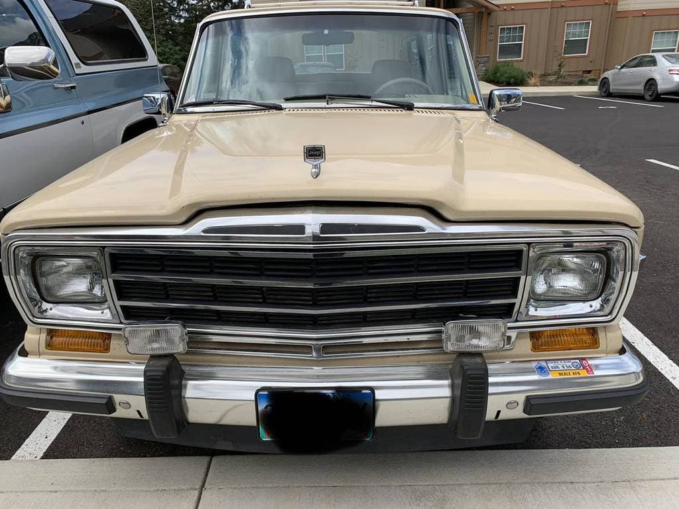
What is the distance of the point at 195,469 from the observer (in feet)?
7.53

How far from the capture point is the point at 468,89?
3.11 meters

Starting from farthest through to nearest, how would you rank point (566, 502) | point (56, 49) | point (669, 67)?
point (669, 67)
point (56, 49)
point (566, 502)

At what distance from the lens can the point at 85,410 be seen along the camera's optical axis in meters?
1.82

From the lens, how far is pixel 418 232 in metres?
1.66

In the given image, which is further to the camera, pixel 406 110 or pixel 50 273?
pixel 406 110

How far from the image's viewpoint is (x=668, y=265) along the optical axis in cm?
438

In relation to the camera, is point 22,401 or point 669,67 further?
point 669,67

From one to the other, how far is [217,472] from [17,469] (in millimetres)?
871

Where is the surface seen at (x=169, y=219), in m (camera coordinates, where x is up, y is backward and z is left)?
(0.11, -1.69, 0.54)

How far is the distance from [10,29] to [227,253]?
3.27 meters

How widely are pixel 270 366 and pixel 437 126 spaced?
1390 millimetres

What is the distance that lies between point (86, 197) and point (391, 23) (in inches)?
85.2

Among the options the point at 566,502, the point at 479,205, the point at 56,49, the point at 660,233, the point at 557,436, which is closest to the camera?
the point at 479,205

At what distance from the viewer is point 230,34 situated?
10.3 ft

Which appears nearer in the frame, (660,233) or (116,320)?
(116,320)

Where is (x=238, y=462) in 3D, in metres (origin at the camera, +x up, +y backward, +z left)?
(-0.91, -2.33, 0.44)

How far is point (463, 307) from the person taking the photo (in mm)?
1813

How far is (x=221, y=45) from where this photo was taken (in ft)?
10.2

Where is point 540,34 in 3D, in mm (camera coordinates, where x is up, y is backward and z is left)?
(9092, -22109, -8336)

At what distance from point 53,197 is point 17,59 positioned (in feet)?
6.23

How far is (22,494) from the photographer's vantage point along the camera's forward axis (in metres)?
2.15

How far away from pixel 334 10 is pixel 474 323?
2263mm
